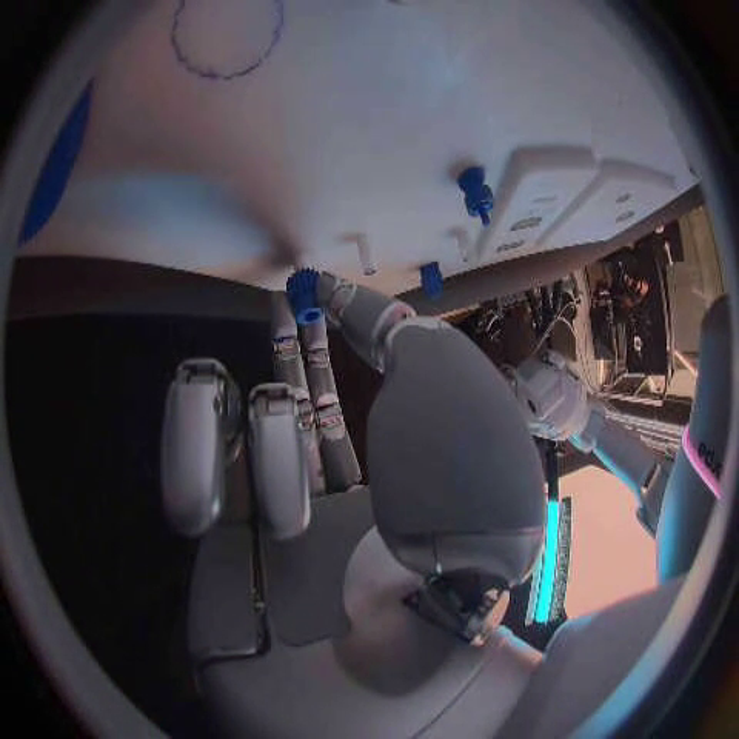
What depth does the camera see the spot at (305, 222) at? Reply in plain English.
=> 88 mm or so.
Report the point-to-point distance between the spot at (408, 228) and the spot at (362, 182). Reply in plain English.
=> About 52 mm apart.
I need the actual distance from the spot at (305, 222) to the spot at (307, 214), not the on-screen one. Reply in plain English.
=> Around 5 mm.
